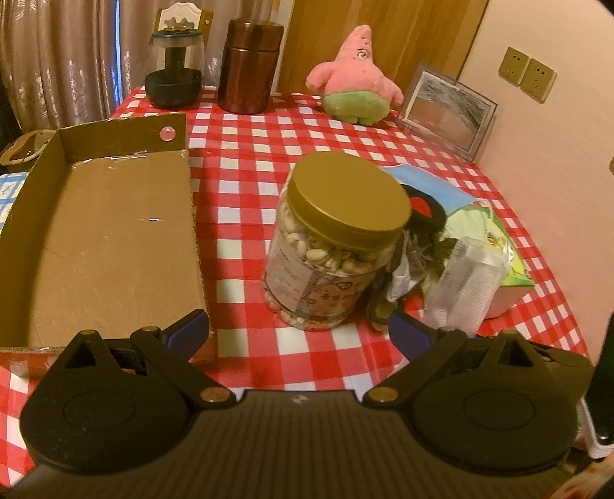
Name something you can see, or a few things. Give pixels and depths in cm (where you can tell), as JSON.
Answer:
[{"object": "cardboard box", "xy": [115, 230], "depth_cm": 28.0}, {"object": "glass grinder", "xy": [175, 69]}, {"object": "brown canister", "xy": [250, 65], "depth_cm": 46.0}, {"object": "nut jar", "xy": [338, 238], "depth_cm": 18.2}]

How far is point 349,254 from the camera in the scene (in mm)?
197

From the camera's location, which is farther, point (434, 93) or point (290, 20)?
point (434, 93)

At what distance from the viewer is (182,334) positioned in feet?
0.35

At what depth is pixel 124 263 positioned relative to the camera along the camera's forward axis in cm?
25.8

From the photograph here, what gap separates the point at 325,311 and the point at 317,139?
0.37 meters

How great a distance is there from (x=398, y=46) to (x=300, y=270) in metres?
0.69

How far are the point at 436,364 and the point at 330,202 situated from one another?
0.428 feet

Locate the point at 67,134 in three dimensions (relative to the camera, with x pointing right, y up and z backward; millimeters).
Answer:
(-346, 163, -298)

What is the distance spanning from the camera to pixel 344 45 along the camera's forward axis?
53.9 centimetres

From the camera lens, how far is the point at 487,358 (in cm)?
6.6

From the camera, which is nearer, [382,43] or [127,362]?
[127,362]

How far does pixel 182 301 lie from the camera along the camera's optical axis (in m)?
0.25

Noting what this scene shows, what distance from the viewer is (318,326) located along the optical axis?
0.856ft

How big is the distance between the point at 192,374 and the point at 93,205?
1.103 ft

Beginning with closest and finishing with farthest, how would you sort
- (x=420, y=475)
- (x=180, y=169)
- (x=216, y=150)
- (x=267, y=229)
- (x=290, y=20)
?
1. (x=420, y=475)
2. (x=267, y=229)
3. (x=180, y=169)
4. (x=216, y=150)
5. (x=290, y=20)

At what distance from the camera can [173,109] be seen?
492mm

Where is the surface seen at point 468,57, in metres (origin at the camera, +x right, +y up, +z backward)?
(0.486, 0.535, -0.582)
